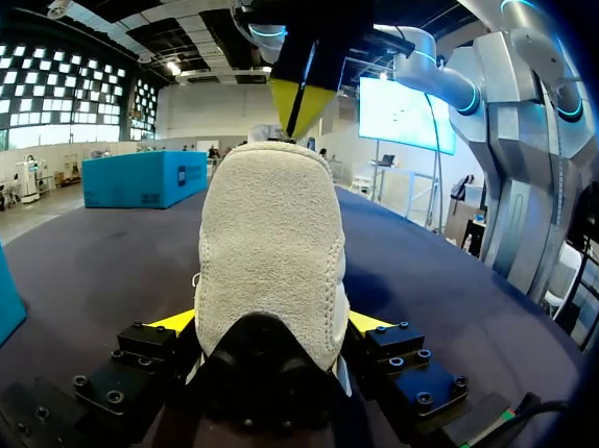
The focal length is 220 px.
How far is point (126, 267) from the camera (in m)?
0.22
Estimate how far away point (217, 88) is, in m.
6.17
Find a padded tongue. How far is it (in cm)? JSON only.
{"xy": [270, 228], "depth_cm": 8.4}
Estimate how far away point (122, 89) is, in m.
4.69
